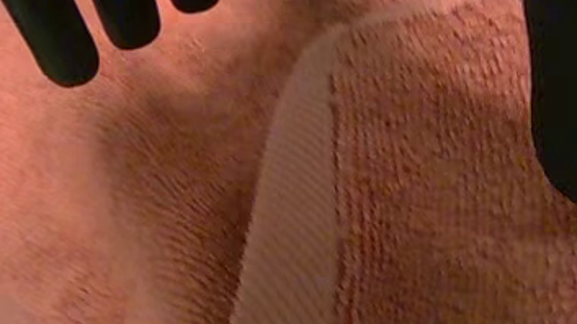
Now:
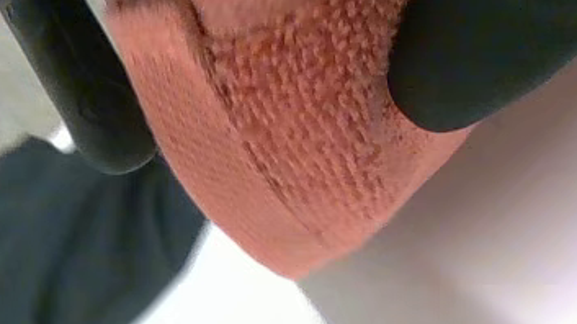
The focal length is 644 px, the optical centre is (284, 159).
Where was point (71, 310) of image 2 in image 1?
out of view
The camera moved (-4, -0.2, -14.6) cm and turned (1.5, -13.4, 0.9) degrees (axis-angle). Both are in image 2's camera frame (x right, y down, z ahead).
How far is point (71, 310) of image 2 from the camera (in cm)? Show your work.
Same point in image 1: out of view, so can't triangulate
Depth by eye ≈ 37.4 cm
